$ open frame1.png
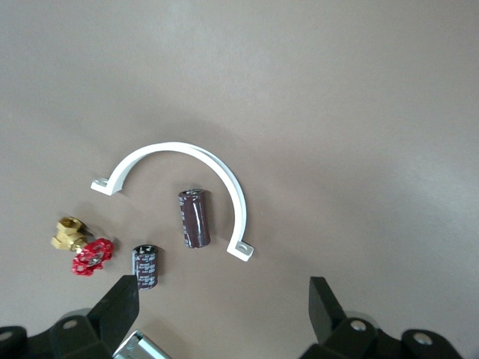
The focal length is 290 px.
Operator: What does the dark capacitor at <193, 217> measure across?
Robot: 2.9 cm
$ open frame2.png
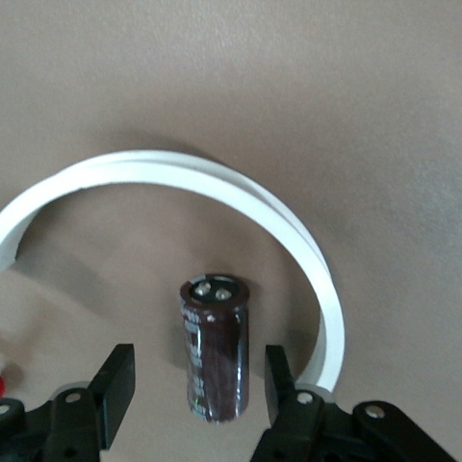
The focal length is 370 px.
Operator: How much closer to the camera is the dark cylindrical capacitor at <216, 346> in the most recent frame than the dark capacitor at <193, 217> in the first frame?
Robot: 16.6 cm
